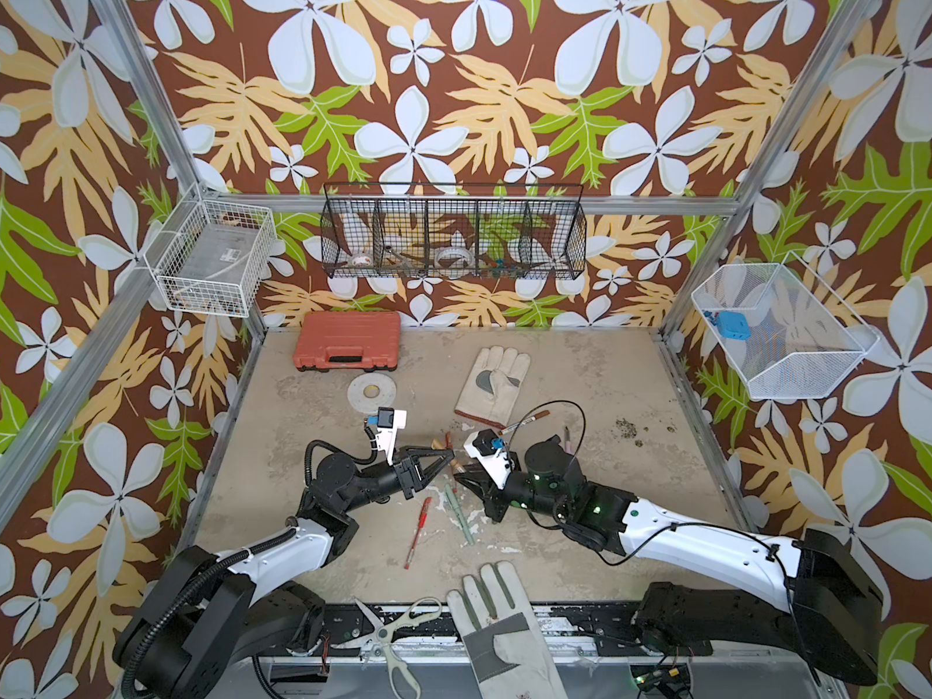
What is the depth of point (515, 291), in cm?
116.7
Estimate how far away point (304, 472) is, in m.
0.616
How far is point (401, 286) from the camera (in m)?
1.150
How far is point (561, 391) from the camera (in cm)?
109.4
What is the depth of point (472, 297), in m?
1.179
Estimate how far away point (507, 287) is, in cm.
115.5
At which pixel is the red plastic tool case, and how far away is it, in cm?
(357, 341), 116.3 cm
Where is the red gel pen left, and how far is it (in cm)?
(427, 502), 90.6 cm
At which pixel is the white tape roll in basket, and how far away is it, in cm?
(454, 259), 110.3 cm
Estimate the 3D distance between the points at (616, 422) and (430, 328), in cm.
56.7
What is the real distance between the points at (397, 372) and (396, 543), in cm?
44.2
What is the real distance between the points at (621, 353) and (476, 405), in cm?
46.2
